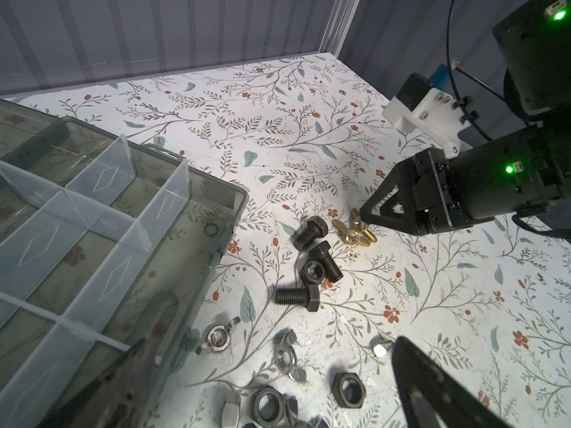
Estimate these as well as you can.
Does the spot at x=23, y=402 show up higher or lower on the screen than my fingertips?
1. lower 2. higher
1

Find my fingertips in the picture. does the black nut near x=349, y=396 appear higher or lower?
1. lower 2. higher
1

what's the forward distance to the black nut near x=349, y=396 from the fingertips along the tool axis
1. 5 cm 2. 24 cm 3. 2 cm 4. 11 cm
1

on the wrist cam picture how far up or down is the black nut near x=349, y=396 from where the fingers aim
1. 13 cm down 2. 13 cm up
1

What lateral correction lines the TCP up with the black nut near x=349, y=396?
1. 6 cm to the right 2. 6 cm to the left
1

